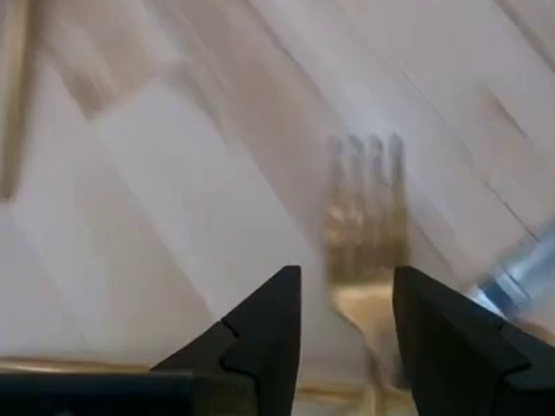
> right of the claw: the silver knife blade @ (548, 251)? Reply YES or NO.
YES
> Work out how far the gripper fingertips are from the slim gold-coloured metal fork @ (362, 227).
From the fingertips, the distance to the slim gold-coloured metal fork @ (362, 227) comes to 5.3 centimetres.
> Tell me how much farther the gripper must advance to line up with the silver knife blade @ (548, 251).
The gripper's remaining advance to be level with the silver knife blade @ (548, 251) is 4.5 centimetres.
